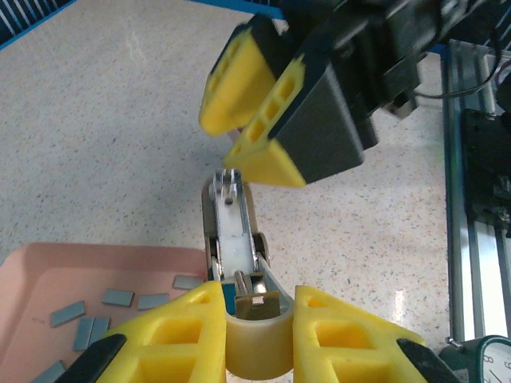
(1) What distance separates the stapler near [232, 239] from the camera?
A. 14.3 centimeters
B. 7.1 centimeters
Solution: A. 14.3 centimeters
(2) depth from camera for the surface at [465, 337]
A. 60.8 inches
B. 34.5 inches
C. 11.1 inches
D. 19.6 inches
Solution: C. 11.1 inches
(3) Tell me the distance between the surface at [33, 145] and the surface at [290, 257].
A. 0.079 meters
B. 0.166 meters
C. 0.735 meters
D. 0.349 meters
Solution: D. 0.349 meters
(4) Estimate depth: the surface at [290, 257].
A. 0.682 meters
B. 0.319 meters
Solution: B. 0.319 meters
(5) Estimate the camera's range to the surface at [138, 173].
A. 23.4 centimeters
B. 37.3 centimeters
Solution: B. 37.3 centimeters
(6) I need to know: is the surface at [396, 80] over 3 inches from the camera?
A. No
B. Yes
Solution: B. Yes
